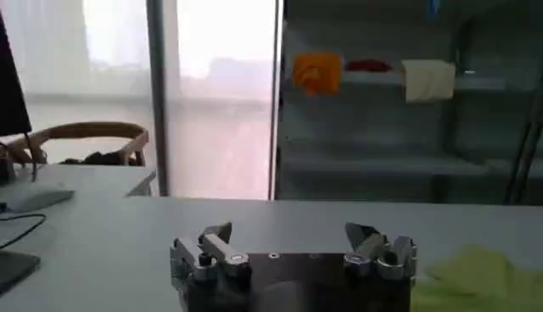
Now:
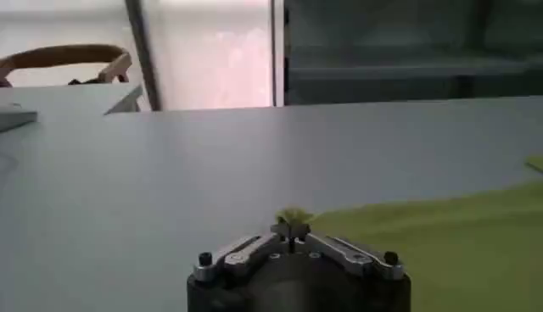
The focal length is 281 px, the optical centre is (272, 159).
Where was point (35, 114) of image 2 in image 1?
[73, 192]
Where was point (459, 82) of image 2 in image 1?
[437, 177]
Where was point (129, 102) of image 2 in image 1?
[144, 184]
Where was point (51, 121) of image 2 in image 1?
[83, 199]
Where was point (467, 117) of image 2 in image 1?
[407, 220]
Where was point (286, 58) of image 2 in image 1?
[278, 149]
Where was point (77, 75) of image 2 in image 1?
[102, 148]
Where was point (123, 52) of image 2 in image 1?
[143, 131]
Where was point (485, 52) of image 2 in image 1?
[454, 154]
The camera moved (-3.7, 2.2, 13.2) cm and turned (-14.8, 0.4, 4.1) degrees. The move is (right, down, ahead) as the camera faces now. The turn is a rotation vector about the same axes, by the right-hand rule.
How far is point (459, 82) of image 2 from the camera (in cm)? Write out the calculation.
Match in image 1: (437, 177)
Lens distortion: small
Corrected for the turn = (437, 177) rotated by (14.8, -0.4, -4.1) degrees = (436, 92)
Shift in x = 436 - 459 = -23 px
Pixels from centre = 436 - 272 = 164 px
Depth = (focal length * move right - pixels from centre * move ahead) / shift = (281 * (-3.7) - 164 * 13.2) / (-23) = (-1039.7 - 2164.8) / (-23) = -3204.5 / (-23) = 139.3 cm
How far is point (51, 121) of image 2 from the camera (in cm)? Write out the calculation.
Match in image 1: (83, 199)
Lens distortion: small
Corrected for the turn = (83, 199) rotated by (14.8, -0.4, -4.1) degrees = (83, 140)
Shift in x = 83 - 51 = 32 px
Pixels from centre = 83 - 272 = -189 px
Depth = (focal length * move right - pixels from centre * move ahead) / shift = (281 * (-3.7) - (-189) * 13.2) / 32 = (-1039.7 - (-2494.8)) / 32 = 1455.1 / 32 = 45.5 cm
